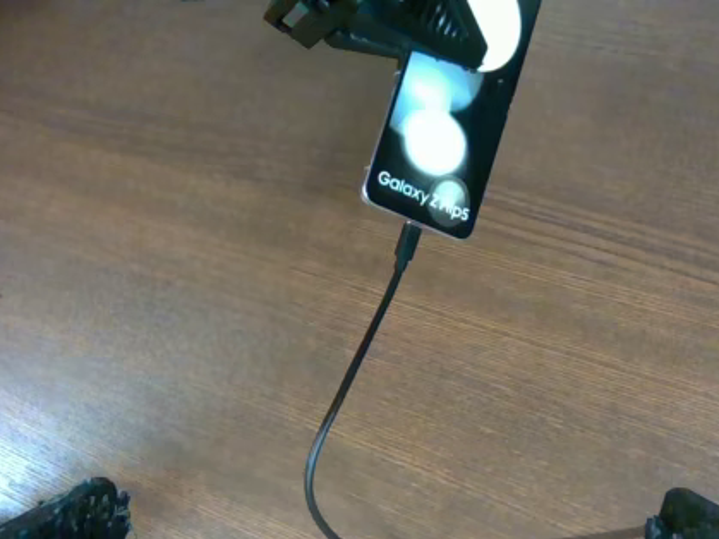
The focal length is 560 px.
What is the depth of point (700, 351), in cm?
34.8
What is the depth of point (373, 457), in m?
0.363
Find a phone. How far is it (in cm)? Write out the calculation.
Pixel: (429, 165)
Opposite edges: (397, 87), (505, 121)
Span in the image = sqrt((505 - 397)^2 + (121 - 87)^2) = 113 px
Actual span ≈ 6.4 cm
Distance = focal length * actual span / span in the image = 560 * 6.4 / 113 = 31.7 cm
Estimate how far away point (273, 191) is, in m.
0.449
